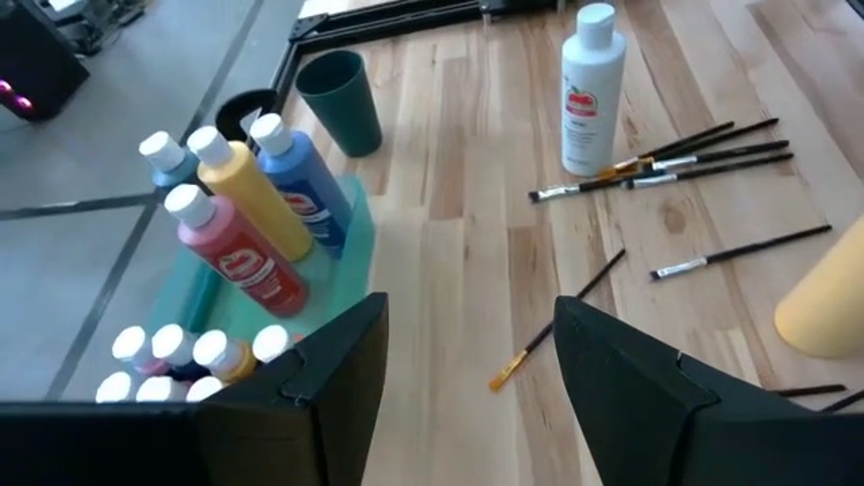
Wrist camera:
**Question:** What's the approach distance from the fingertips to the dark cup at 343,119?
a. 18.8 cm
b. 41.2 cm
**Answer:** b.

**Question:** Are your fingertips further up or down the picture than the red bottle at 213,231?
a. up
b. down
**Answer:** b.

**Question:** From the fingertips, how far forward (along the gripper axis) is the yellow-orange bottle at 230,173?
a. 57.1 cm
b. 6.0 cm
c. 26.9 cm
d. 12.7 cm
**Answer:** c.

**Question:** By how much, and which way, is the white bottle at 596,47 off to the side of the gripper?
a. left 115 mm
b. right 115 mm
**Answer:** b.

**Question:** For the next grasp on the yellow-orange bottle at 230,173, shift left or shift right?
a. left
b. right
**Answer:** a.

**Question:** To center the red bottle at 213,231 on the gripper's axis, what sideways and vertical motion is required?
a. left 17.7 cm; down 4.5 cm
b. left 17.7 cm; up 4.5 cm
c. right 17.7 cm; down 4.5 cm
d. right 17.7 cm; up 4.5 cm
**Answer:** a.

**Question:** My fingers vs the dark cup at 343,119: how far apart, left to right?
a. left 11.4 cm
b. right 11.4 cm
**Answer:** a.

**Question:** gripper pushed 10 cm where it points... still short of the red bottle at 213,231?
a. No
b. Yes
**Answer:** b.

